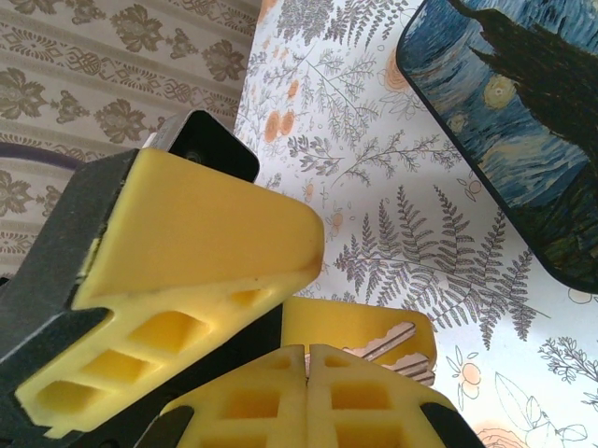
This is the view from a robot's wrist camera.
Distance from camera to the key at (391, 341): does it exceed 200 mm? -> No.
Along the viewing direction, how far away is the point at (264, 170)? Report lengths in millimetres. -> 449 mm.
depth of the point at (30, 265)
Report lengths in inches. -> 2.8 in.
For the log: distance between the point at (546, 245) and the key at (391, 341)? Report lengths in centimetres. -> 5.1 cm.
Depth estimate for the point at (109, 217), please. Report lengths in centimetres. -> 6.0 cm.
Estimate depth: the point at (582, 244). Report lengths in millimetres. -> 91 mm.
